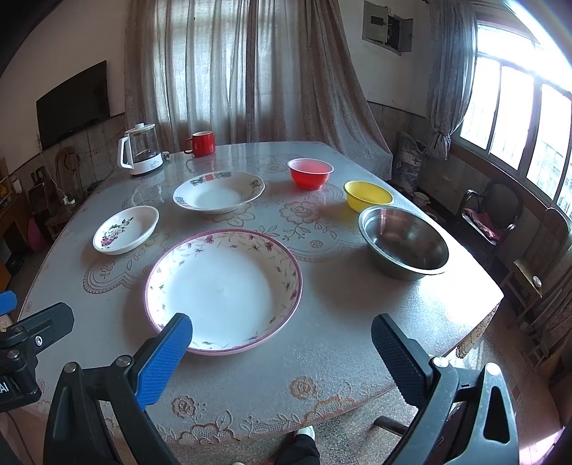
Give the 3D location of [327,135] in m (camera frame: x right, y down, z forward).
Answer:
(0.402, -0.982, 1.680)

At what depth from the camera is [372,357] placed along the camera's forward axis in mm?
215

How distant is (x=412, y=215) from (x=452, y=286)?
151 mm

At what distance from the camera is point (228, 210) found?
42.5cm

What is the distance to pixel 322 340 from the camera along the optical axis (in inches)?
9.22

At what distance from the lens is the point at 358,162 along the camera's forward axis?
184.1 centimetres

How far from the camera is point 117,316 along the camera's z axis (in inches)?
9.17

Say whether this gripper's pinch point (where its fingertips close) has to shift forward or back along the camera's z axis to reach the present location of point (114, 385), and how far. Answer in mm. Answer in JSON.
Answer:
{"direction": "back", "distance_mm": 83}

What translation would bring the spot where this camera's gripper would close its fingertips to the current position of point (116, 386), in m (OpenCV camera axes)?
(-0.055, 0.008, -0.084)

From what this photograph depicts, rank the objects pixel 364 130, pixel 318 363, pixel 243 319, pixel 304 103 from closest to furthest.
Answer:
pixel 318 363, pixel 243 319, pixel 304 103, pixel 364 130

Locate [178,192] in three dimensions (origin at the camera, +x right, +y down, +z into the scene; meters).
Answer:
(-0.225, -0.127, 0.436)

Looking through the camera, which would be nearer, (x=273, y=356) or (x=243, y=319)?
(x=273, y=356)

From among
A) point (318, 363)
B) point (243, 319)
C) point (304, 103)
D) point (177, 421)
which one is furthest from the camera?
point (304, 103)

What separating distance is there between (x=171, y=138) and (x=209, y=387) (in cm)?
201.3

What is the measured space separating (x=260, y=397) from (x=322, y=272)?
0.638ft

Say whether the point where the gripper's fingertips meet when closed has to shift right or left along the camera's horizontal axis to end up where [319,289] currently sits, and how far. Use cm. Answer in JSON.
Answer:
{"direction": "right", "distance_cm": 5.2}

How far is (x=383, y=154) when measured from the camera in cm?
187.6

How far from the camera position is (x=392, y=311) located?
263 mm

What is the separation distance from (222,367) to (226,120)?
1.972m

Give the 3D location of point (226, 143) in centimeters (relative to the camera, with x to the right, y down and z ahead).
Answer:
(-49.6, -97.2, 180.2)

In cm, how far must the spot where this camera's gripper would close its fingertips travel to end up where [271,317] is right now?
12.5

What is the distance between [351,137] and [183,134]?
4.930 ft

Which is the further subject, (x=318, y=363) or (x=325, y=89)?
(x=325, y=89)

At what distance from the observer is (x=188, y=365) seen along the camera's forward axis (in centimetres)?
19.9

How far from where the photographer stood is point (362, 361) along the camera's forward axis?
0.695 feet

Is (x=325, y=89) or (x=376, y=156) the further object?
(x=376, y=156)

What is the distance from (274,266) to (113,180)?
2.468 feet
